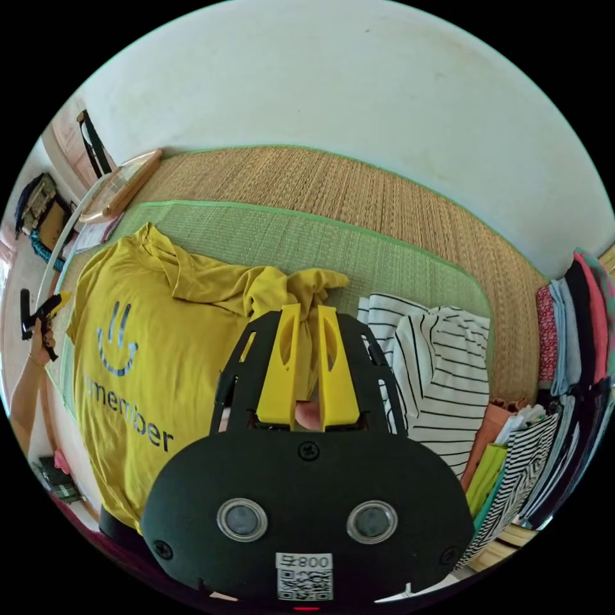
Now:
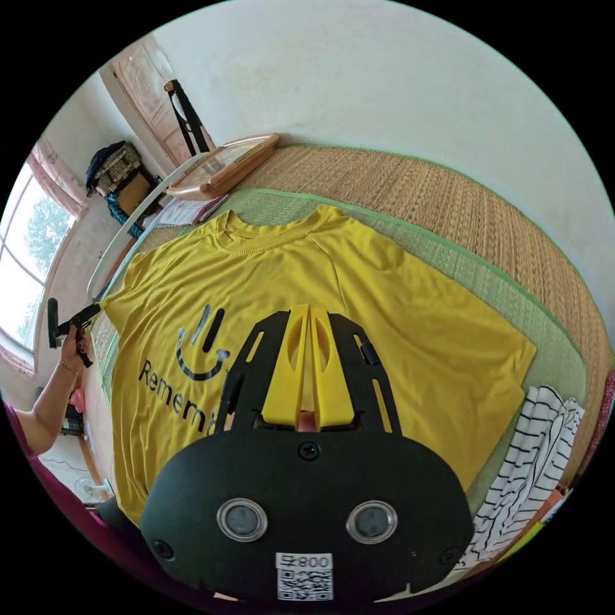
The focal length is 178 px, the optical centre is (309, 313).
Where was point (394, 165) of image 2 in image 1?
[245, 157]
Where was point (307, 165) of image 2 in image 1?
[179, 173]
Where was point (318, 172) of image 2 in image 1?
[185, 178]
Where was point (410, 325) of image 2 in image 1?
[226, 272]
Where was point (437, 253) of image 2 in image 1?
[256, 217]
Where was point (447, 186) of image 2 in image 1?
[285, 162]
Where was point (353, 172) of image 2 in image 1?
[209, 172]
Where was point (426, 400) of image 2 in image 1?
[242, 318]
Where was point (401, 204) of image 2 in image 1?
[238, 188]
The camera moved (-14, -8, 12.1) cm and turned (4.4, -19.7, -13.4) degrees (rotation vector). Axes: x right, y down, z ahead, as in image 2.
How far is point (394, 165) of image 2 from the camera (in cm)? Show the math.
Match in image 1: (245, 157)
Lens distortion: too large to triangulate
Depth ≈ 30.4 cm
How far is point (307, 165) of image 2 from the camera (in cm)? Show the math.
Match in image 1: (179, 173)
Lens distortion: too large to triangulate
Depth ≈ 36.9 cm
